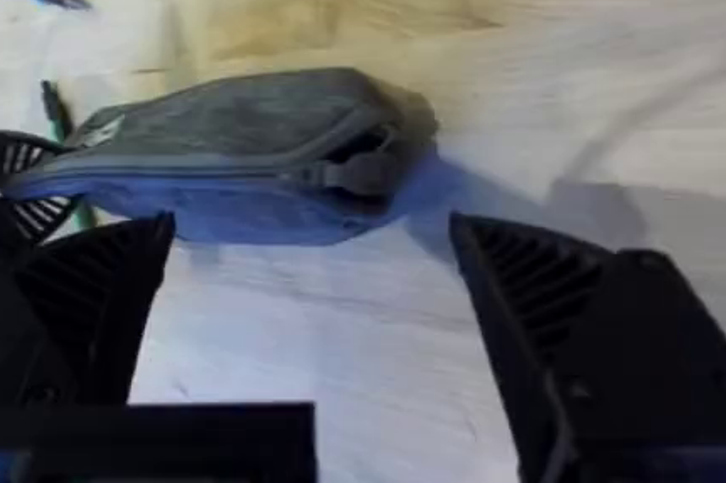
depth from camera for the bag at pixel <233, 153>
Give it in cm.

Estimated at 25.6 cm.

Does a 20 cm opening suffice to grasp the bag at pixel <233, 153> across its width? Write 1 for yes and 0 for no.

1

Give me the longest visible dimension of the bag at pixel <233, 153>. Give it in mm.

Somewhere around 189 mm.

